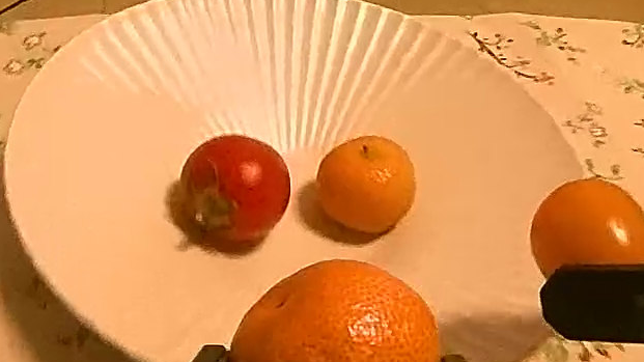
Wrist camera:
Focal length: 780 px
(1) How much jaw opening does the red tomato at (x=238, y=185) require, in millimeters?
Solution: 38 millimeters
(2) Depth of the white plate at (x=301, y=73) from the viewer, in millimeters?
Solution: 336 millimeters
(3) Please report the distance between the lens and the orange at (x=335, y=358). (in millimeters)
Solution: 136 millimeters
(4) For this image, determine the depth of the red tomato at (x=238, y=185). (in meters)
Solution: 0.261 meters
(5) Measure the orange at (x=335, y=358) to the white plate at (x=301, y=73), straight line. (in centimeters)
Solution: 21.6 centimeters
